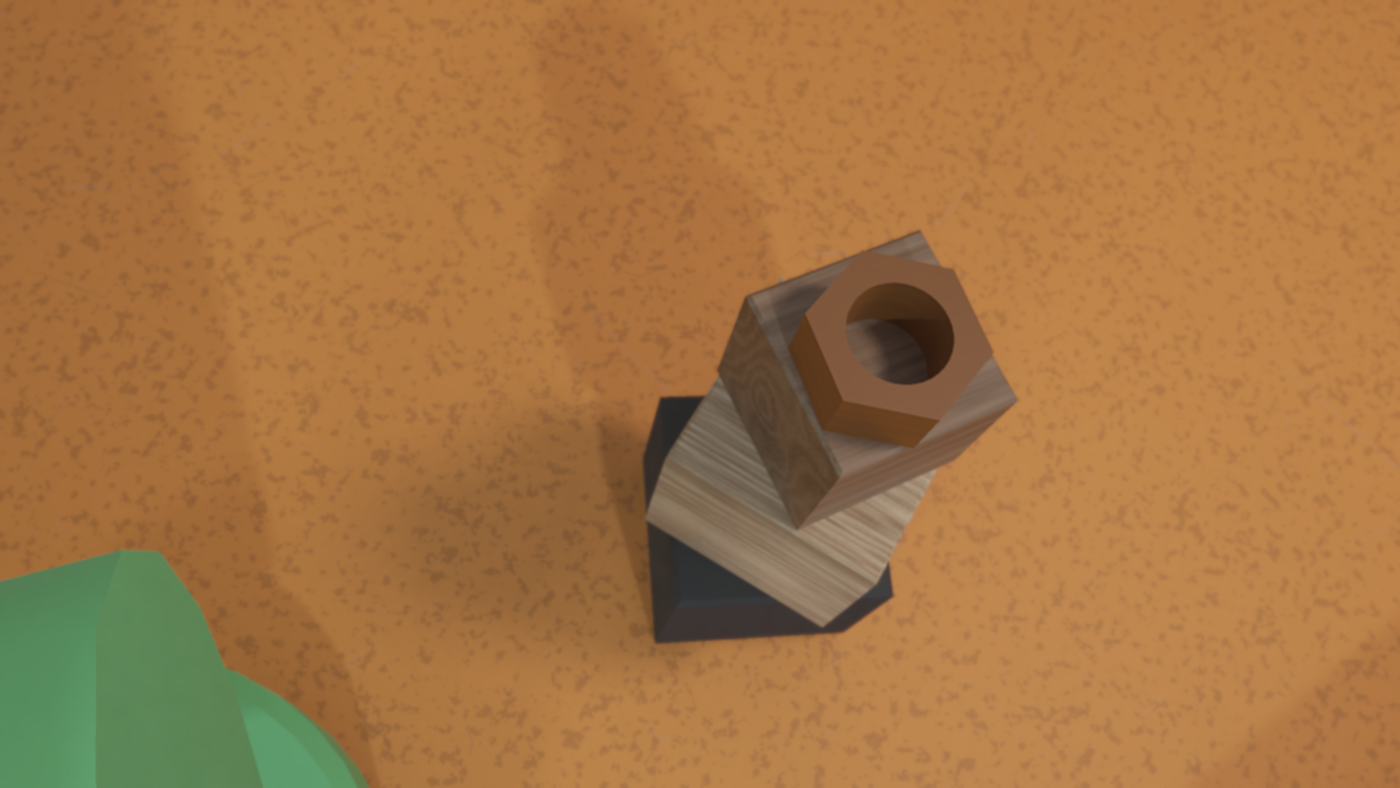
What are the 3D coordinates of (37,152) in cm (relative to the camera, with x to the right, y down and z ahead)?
(-18.0, -6.6, 32.7)

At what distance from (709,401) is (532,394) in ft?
0.35

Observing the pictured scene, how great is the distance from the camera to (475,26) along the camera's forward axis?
0.36 metres

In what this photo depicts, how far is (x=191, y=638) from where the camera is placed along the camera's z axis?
0.17 metres

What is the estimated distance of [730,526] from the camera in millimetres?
235

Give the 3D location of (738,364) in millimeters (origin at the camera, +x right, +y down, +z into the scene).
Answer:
(7, -5, 214)

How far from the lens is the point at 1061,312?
1.152ft

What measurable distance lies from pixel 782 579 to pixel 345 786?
101 millimetres

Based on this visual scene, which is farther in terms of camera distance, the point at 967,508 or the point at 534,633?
the point at 967,508

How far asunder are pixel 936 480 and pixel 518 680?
123mm

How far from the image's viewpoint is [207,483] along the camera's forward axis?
0.30 m

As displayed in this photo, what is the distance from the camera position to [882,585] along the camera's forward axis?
264 mm

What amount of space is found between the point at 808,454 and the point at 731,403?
0.03 m

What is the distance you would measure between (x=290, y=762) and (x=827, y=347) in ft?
0.49

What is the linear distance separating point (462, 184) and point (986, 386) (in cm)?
19.3

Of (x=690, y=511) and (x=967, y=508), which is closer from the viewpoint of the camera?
(x=690, y=511)

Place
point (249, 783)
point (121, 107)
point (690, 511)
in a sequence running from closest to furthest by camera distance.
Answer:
point (249, 783) < point (690, 511) < point (121, 107)

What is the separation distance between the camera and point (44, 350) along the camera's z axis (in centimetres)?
30.7

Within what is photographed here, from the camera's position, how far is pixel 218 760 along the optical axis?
0.566 feet

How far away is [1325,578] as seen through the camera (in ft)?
1.09

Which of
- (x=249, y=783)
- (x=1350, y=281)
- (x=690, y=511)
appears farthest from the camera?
(x=1350, y=281)

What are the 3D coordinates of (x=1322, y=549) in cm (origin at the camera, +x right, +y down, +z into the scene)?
(17.3, 4.3, 33.5)
